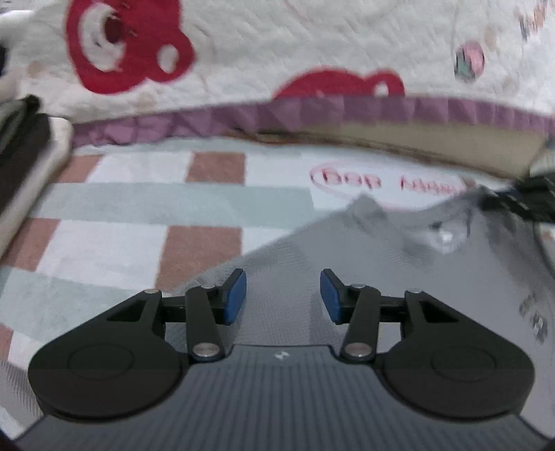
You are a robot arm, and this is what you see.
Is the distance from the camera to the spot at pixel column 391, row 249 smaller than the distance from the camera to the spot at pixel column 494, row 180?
Yep.
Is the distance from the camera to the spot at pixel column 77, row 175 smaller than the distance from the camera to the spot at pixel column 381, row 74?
Yep.
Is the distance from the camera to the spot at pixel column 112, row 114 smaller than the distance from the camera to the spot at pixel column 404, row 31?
Nope.
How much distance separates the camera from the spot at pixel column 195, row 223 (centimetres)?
23.2
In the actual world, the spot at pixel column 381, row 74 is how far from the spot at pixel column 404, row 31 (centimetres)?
7.9
